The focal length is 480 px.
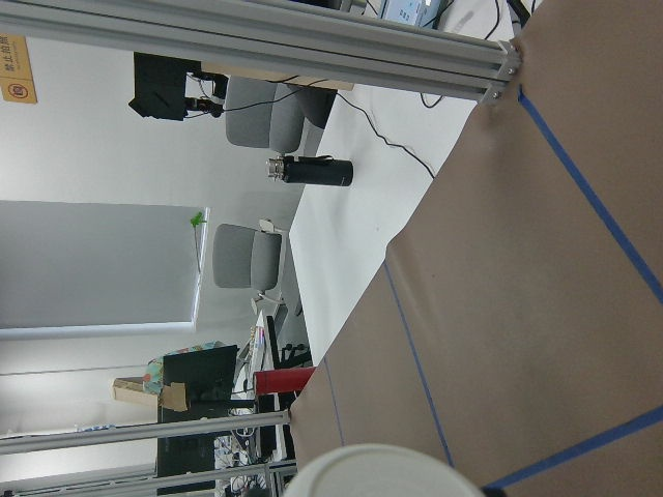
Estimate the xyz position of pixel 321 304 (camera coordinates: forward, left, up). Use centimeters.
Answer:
(151.5, 3.5, -18.4)

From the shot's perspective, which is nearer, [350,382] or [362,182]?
[350,382]

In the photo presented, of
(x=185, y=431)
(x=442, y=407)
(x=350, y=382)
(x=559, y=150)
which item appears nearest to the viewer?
(x=559, y=150)

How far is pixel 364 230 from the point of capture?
1214 millimetres

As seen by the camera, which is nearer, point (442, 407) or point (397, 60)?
point (397, 60)

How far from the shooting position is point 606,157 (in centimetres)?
44.6

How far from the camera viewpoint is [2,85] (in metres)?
2.411

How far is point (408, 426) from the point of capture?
78.9 cm

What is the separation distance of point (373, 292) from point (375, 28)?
0.537 meters

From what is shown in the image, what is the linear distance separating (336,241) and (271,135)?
1.521 meters

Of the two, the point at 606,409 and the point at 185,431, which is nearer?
the point at 606,409

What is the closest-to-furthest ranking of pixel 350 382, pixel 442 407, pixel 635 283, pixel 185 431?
pixel 635 283 < pixel 442 407 < pixel 350 382 < pixel 185 431

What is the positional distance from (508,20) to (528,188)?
335 mm

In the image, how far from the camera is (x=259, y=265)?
3.147 metres

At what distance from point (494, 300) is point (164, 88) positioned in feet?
3.174

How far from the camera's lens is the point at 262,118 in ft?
8.829

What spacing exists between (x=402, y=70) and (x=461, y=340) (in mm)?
360

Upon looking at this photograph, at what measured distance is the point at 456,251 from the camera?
0.668 metres

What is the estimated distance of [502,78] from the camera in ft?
1.815

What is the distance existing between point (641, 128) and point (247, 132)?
97.06 inches

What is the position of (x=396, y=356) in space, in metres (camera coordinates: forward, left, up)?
(0.830, -0.110, -0.190)

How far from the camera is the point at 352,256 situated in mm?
1284

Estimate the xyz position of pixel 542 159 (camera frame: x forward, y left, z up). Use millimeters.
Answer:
(521, -228, 95)
